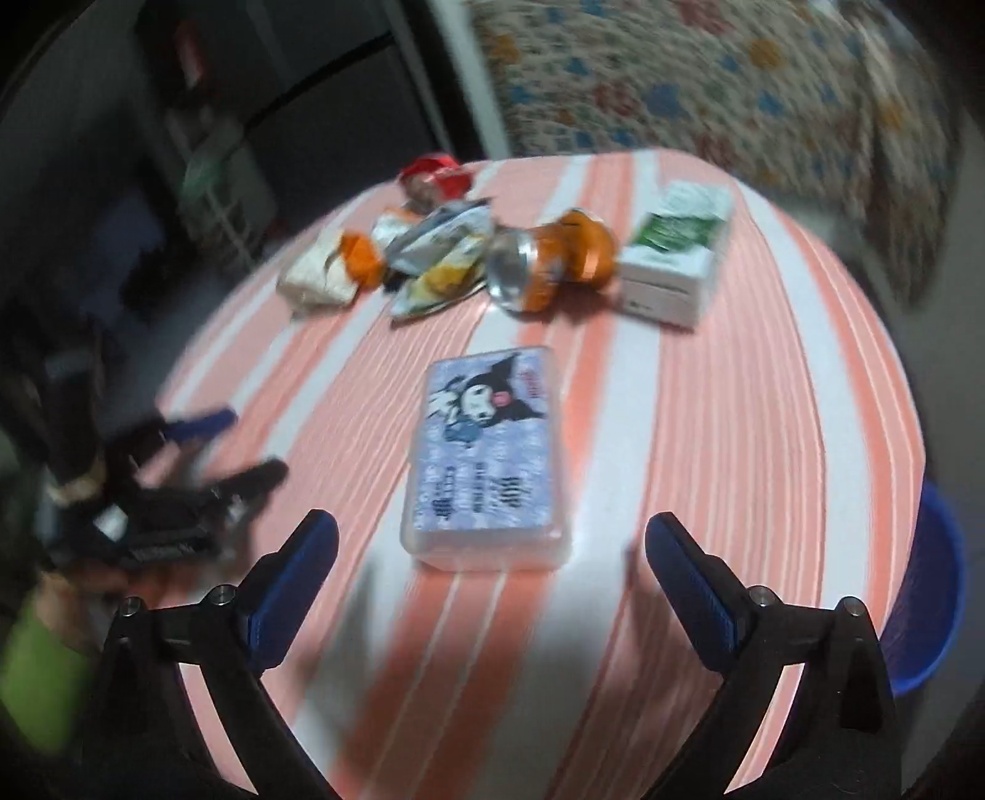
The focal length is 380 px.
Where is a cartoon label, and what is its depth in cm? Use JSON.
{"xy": [484, 454], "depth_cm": 13.3}
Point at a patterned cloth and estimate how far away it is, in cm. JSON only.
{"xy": [576, 87], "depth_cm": 65.6}
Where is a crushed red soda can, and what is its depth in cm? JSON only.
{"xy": [436, 179], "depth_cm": 32.1}
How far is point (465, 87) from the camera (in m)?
0.701
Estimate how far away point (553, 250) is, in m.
0.192
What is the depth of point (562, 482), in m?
0.123
